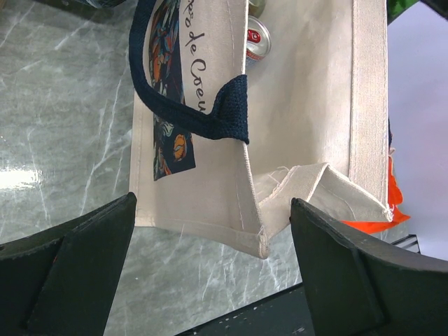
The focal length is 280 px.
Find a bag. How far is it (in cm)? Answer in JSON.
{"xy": [309, 105], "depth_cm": 28.7}
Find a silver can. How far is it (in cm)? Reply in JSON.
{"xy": [257, 49], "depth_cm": 32.4}
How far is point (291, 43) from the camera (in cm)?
33.9
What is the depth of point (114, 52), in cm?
36.4
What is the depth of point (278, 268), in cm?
45.8
